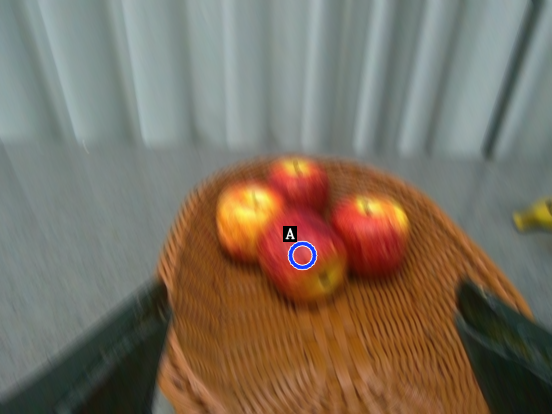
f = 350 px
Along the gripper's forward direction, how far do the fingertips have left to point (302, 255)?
About 126 millimeters.

